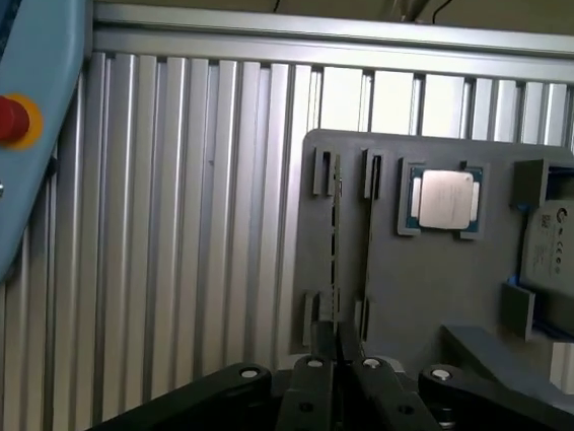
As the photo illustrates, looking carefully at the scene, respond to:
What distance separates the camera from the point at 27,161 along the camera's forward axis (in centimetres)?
27.3

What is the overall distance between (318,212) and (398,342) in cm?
11.8

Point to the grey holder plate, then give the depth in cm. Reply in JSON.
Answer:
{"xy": [424, 284], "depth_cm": 30.2}

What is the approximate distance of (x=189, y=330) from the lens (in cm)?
31.9

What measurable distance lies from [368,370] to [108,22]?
0.323 m

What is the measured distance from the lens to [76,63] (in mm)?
272

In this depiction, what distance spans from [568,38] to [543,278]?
191 mm

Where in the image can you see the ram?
(333, 239)

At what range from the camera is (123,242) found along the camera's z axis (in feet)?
1.042

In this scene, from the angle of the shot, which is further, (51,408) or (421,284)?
(51,408)

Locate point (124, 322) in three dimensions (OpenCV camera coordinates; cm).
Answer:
(-13.0, 8.6, 32.0)

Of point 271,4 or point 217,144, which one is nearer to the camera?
point 217,144

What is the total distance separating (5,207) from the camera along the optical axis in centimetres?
27.7

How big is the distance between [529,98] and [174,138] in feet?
0.917

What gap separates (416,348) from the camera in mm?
305

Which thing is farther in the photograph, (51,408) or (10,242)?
(51,408)

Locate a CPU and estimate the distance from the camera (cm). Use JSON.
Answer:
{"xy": [446, 199], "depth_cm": 28.6}

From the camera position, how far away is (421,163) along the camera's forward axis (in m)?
0.288

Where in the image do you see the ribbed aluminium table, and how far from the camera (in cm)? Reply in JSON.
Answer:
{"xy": [180, 224], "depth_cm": 31.7}

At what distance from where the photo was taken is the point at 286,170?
1.025 ft

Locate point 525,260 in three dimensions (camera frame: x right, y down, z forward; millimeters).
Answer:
(177, 33, 287)
